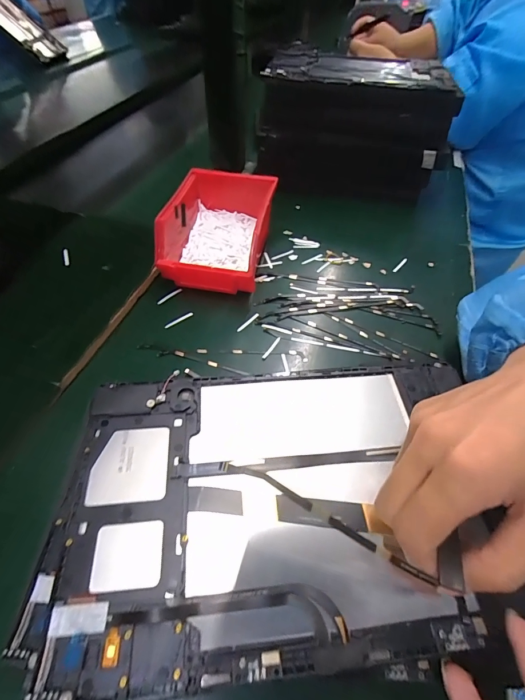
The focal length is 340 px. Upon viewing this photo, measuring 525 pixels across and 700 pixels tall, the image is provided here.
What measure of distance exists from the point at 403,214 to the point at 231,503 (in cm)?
46.5

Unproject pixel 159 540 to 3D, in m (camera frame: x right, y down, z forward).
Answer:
(-0.051, 0.095, 0.170)

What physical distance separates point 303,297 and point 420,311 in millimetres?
126

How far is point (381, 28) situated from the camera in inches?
28.39

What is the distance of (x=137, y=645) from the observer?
0.472ft

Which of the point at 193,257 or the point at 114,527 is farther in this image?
the point at 193,257

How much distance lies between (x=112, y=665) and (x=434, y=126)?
1.862 ft

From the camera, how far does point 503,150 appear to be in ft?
2.03

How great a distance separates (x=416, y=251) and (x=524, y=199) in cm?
43.8

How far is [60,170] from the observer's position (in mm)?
706

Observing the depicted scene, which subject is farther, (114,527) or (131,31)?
(131,31)

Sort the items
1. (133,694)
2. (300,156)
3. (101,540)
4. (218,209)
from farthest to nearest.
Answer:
1. (300,156)
2. (218,209)
3. (101,540)
4. (133,694)

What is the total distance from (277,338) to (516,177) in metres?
0.64

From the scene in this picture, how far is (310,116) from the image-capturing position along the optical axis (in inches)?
17.83

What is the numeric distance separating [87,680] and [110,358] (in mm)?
241

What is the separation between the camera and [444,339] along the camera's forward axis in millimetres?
342

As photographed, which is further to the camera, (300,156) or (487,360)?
(300,156)

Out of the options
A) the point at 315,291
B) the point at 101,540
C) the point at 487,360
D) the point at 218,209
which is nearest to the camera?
the point at 101,540

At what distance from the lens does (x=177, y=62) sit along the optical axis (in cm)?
124.7

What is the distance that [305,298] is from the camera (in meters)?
0.38

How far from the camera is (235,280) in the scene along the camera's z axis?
0.35m

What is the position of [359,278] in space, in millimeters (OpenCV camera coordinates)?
(114, -85, 404)

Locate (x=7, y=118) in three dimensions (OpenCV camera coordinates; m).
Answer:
(-0.892, -0.812, 1.198)
